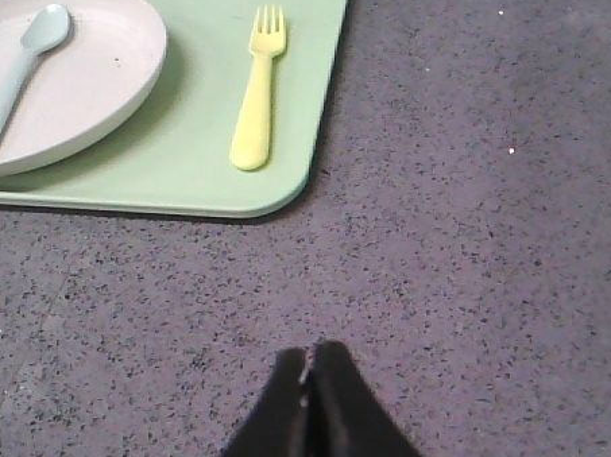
the spot at 340,277 depth:
329 mm
the spot at 386,308 distance from lens:
315 mm
the spot at 34,6 distance from lens:
500 mm
nearer item, the spot at 209,37 vs the spot at 135,386:
The spot at 135,386
measured depth of the spot at 127,297:
334 mm
